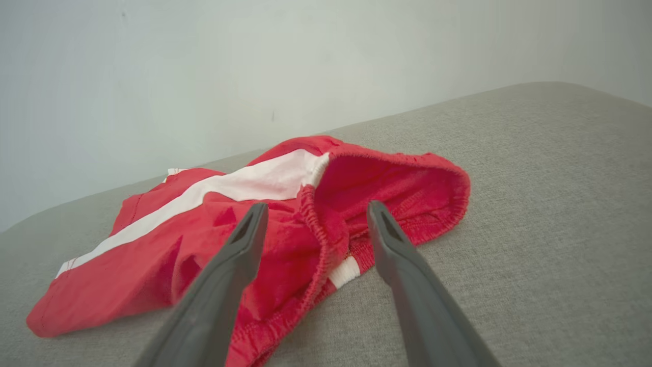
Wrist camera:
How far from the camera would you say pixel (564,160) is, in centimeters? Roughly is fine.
about 20 centimeters

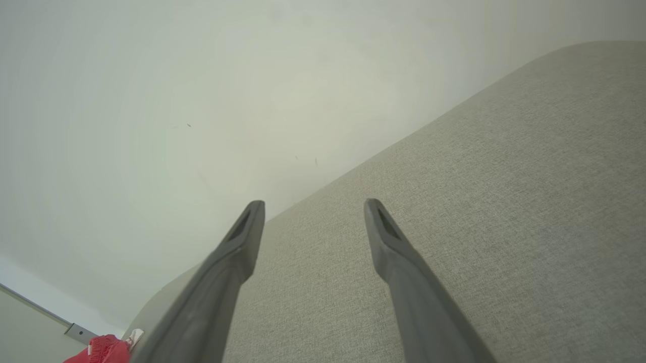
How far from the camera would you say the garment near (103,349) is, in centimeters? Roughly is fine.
about 41 centimeters

